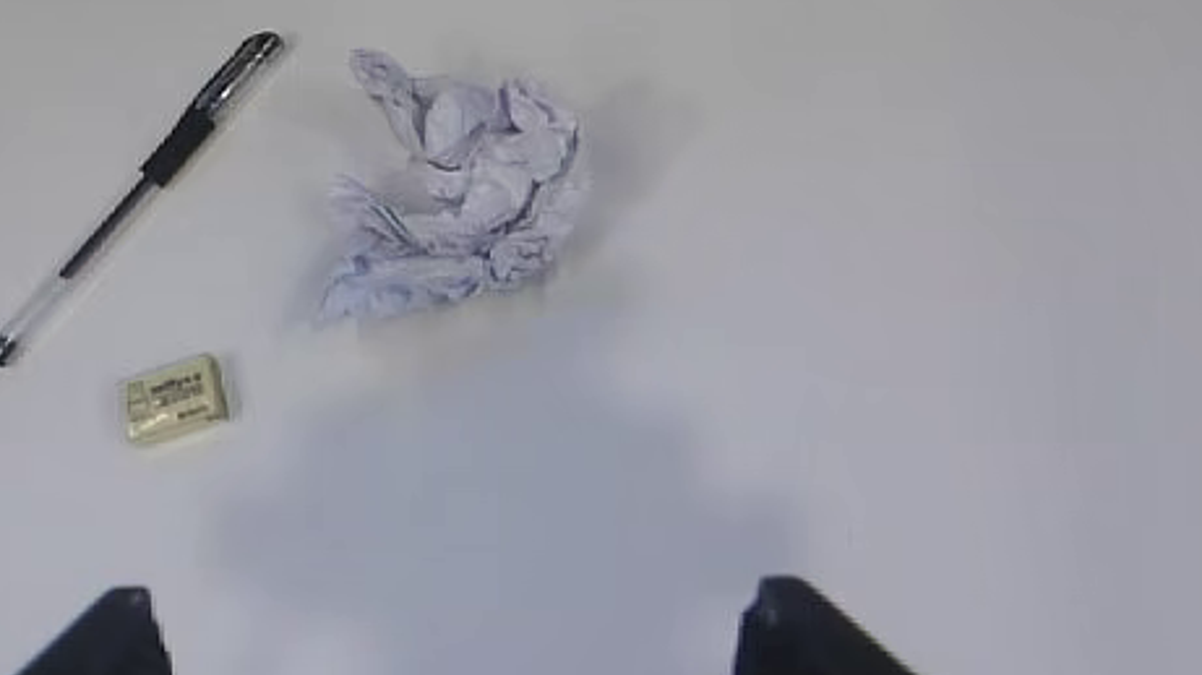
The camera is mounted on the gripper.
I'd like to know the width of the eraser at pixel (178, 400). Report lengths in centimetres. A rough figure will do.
roughly 2 cm
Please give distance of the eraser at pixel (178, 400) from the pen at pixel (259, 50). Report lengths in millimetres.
roughly 132 mm
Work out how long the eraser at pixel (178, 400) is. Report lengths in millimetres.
roughly 33 mm
